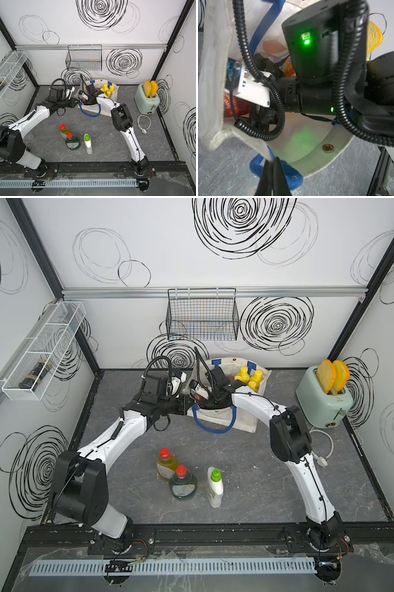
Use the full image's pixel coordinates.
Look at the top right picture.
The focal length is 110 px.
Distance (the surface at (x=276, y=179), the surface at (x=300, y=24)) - 10.9 cm
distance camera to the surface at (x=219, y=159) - 20.6 cm
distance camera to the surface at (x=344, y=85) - 10.2 cm
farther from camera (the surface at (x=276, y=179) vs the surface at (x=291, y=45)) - the surface at (x=291, y=45)
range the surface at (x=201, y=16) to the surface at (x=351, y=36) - 43.1 cm
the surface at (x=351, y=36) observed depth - 8.7 cm
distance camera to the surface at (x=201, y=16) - 28.5 cm
